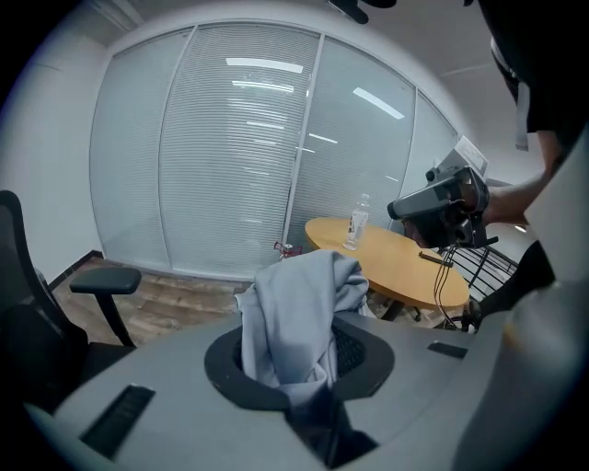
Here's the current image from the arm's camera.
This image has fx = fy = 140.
Can you tell how far the point at <367, 121> is from the camera (cm)? Digits only.
=> 87.7
Which of these two is further from the camera: the grey garment at pixel <296, 309>, the point at <393, 283>?
=> point at <393, 283>
Estimate the distance between the camera and the point at <194, 292>. Use cm. Digits only.
=> 102.3
I'd like to know how much farther the point at <263, 225> is than the point at <320, 327> from where the camera is. Use cm. Digits only.
=> 105.5
How much is the distance from the grey garment at pixel <296, 309> to the point at <194, 292> (cm)? Digits only.
=> 134.9
